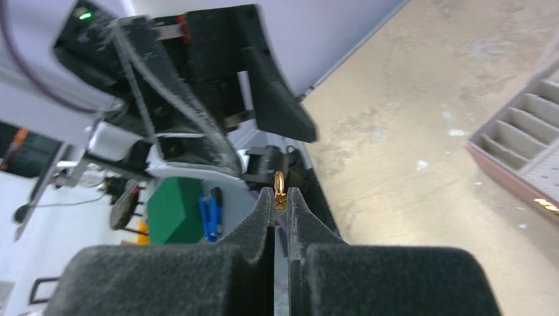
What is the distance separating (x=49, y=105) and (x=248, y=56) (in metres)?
0.682

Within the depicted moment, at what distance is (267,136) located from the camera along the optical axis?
2.495 feet

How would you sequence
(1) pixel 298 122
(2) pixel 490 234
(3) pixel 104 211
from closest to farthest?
1. (1) pixel 298 122
2. (2) pixel 490 234
3. (3) pixel 104 211

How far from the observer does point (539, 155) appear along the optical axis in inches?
11.49

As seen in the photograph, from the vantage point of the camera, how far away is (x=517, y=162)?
30.7 centimetres

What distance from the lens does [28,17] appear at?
1.724 feet

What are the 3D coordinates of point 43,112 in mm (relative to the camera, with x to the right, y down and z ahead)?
(-578, -121, 678)

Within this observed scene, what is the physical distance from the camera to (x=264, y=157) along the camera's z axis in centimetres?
51.5

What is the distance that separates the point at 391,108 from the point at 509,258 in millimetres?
299

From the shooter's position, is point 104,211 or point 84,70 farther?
point 104,211

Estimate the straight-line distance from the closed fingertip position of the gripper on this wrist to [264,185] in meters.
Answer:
0.355

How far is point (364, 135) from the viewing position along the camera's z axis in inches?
21.83

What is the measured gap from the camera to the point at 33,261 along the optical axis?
2.208 metres

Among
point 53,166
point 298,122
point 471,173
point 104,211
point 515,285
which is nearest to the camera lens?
point 298,122

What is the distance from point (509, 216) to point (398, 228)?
143mm

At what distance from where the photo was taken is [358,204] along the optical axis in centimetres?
50.9

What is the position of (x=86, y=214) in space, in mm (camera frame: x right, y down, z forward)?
(-1768, 460, 2526)

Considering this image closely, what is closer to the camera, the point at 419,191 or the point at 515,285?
the point at 515,285

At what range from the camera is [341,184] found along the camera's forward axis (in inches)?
21.65

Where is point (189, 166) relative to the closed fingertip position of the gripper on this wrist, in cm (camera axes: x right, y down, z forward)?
(-6.5, -1.2, 5.1)

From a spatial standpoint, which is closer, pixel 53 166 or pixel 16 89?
pixel 16 89

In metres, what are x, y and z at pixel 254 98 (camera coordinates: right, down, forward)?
(-0.026, -0.054, 0.238)

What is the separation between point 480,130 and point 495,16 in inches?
10.20

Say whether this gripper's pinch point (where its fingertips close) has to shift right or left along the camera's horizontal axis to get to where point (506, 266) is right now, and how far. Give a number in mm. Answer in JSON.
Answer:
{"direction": "right", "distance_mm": 266}

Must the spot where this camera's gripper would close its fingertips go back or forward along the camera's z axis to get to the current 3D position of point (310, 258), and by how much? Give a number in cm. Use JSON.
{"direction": "back", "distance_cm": 11.5}

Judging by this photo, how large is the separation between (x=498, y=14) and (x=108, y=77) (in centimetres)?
56.6

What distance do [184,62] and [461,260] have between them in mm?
230
